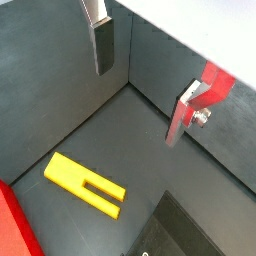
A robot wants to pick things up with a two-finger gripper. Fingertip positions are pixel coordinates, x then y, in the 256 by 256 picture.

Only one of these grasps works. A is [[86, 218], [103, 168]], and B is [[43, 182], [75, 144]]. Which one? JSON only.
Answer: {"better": "A", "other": "off_balance"}

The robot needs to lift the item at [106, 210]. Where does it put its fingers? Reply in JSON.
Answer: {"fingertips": [[75, 205], [92, 166]]}

